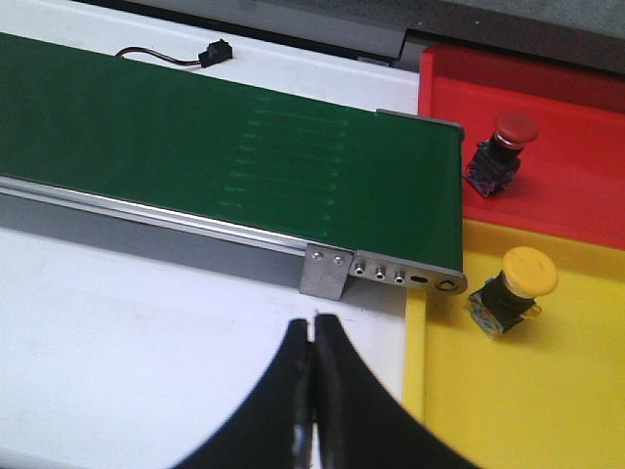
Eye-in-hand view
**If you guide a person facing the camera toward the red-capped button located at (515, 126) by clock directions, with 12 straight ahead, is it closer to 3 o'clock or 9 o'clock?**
9 o'clock

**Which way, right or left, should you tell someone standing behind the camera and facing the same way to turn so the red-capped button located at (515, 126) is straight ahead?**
right

